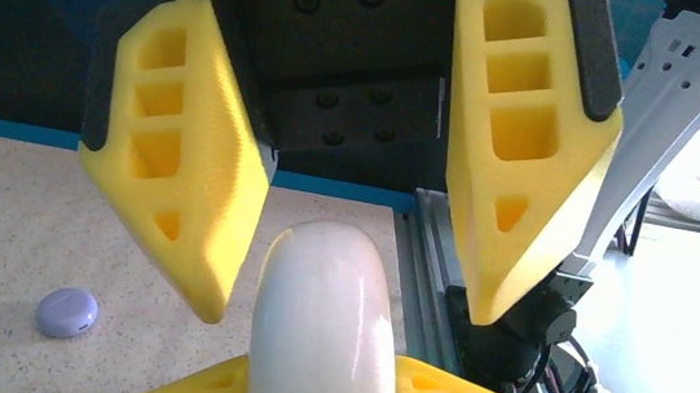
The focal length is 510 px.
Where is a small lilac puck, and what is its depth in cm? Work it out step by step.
Location: (67, 312)
Opposite edges: (67, 287), (67, 339)
Size in the image = 339 - 287 = 52 px
True size ≈ 4.7 cm
Distance = focal length × true size / size in the image = 510 × 4.7 / 52 = 46.1 cm
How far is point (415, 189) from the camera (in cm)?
75.1
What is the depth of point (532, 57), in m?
0.088
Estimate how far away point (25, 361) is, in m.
0.413
